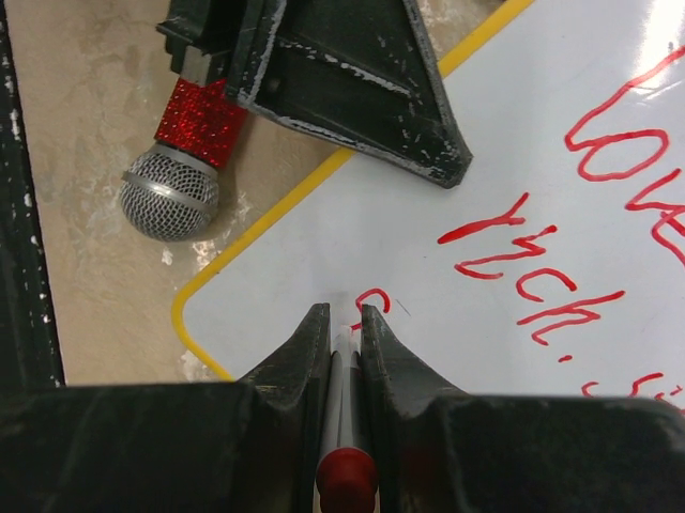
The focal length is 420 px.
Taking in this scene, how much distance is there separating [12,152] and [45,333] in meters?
0.107

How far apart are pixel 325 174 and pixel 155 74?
6.36 inches

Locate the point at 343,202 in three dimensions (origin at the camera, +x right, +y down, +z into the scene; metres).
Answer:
(-0.003, -0.023, 0.158)

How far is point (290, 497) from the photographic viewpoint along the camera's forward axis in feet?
0.200

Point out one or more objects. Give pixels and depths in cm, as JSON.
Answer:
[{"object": "fresh red stroke", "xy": [386, 304], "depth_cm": 17.5}, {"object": "red-capped marker", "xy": [345, 426], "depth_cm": 8.0}]

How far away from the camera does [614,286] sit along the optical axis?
6.08 inches

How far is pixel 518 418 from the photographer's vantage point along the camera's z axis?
33 mm

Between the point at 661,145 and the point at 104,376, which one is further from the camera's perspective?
the point at 104,376

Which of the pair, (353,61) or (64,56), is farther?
(64,56)

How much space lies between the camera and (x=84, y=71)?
24.3cm

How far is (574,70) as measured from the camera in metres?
0.127

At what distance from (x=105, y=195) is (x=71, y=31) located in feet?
0.312

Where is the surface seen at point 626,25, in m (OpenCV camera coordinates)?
(0.080, -0.069, 0.121)

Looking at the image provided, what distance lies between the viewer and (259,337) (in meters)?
0.193

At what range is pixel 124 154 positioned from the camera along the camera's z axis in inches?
9.75

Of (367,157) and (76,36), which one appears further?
(76,36)

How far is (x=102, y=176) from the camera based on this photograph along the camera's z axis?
0.811 feet
